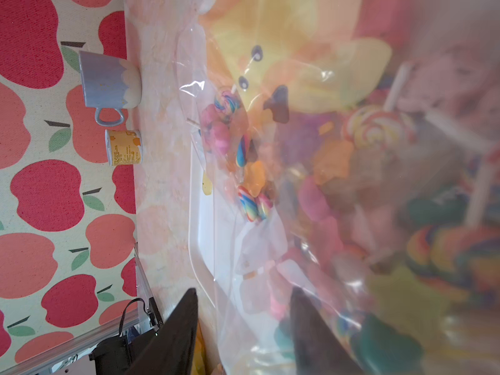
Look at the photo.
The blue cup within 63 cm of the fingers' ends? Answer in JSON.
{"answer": true}
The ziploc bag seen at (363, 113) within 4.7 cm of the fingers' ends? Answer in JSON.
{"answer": false}
